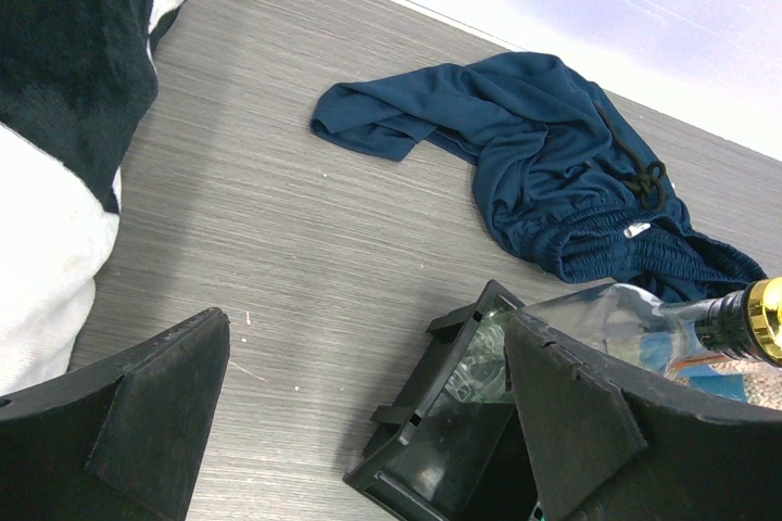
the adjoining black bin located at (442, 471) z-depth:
15.2 in.
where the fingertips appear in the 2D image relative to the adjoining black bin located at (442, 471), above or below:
Above.
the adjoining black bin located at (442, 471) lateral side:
Right.
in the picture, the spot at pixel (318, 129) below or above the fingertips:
Above.
